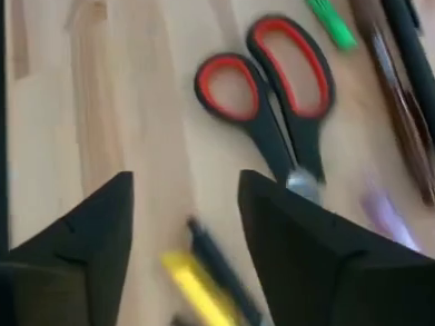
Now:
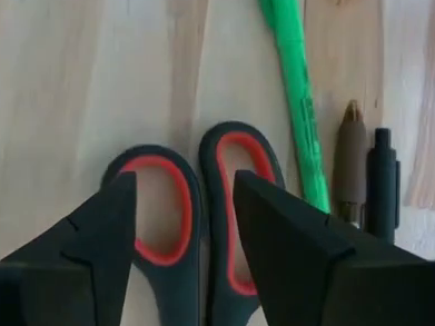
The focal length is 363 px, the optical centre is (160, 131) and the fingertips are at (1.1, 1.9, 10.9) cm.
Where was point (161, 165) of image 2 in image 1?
[225, 63]
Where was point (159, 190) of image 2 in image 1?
[229, 76]
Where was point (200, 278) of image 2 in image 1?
[275, 117]
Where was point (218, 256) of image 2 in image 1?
[283, 101]
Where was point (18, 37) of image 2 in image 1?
[122, 37]
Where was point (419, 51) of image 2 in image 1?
out of view
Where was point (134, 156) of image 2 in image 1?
[205, 65]
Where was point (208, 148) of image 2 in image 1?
[252, 40]
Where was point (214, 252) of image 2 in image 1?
[280, 99]
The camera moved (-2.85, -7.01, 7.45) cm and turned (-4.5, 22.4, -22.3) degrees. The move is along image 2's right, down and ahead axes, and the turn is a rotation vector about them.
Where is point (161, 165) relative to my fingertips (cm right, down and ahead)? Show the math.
In image 1: (225, 63)
Lens distortion: small
With the camera's turn undone = (225, 63) rotated by (4.5, -22.4, 22.3) degrees = (112, 36)
Parallax in y = 36 - 165 = -129 px
Pixels from centre = 36 - 131 = -95 px
Depth = (focal length * move down - pixels from centre * move ahead) / parallax = (363 * (-7.01) - (-95) * 7.45) / (-129) = (-2544.63 - (-707.75)) / (-129) = -1836.88 / (-129) = 14.2 cm
Right of the camera = (x - centre x) * depth / focal length = (161 - 160) * 14.2 / 363 = 0.0 cm
Down from the camera = (y - centre y) * depth / focal length = (165 - 131) * 14.2 / 363 = 1.3 cm
Offset = (right, down, depth) - fingertips = (0.0, 1.3, 14.2) - (1.1, 1.9, 10.9) = (-1.1, -0.6, 3.3) cm
Would the fingertips close on that exact spot? no
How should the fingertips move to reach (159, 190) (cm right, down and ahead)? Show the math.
In image 1: (229, 76)
Lens distortion: small
With the camera's turn undone = (229, 76) rotated by (4.5, -22.4, 22.3) degrees = (110, 50)
Parallax in y = 50 - 190 = -140 px
Pixels from centre = 50 - 131 = -81 px
Depth = (focal length * move down - pixels from centre * move ahead) / parallax = (363 * (-7.01) - (-81) * 7.45) / (-140) = (-2544.63 - (-603.45)) / (-140) = -1941.18 / (-140) = 13.9 cm
Right of the camera = (x - centre x) * depth / focal length = (159 - 160) * 13.9 / 363 = 0.0 cm
Down from the camera = (y - centre y) * depth / focal length = (190 - 131) * 13.9 / 363 = 2.3 cm
Offset = (right, down, depth) - fingertips = (0.0, 2.3, 13.9) - (1.1, 1.9, 10.9) = (-1.1, 0.4, 3.0) cm
Would the fingertips close on that exact spot? no
